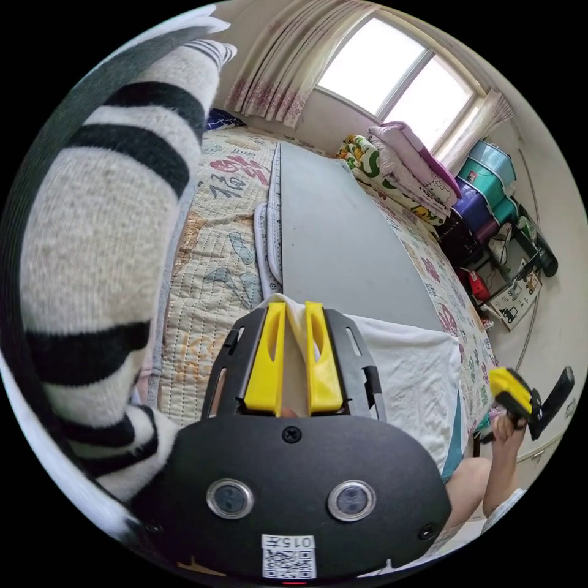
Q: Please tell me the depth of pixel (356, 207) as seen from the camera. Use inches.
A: About 24.1 in.
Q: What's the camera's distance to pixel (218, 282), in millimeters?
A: Maybe 256 mm.
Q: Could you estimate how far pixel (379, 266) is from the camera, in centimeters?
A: The camera is 42.5 cm from pixel (379, 266).
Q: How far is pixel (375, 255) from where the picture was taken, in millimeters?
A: Looks like 447 mm.
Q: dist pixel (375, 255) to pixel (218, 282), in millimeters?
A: ~409 mm
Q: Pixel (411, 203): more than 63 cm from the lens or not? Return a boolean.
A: true
